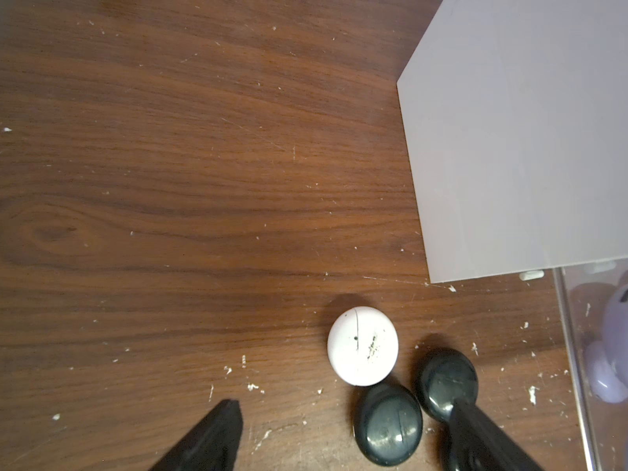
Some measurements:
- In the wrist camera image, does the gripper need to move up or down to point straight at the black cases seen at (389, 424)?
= down
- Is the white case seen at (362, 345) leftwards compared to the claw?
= no
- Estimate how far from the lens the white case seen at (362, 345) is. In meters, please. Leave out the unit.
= 0.173
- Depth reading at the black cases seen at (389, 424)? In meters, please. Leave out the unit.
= 0.169
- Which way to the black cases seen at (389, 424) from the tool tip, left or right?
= right
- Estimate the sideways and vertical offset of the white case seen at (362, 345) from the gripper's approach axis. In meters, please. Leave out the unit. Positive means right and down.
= (0.013, 0.042)
